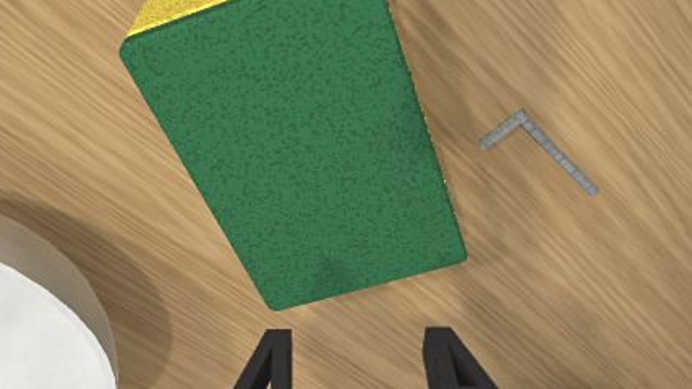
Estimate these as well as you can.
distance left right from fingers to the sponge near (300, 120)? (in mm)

11 mm left

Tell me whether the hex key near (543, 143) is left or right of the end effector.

right

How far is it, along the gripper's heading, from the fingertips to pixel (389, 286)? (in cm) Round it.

8 cm

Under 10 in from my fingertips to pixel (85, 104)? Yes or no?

yes

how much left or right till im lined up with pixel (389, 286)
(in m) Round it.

0.02 m right

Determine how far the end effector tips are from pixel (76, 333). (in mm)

144 mm

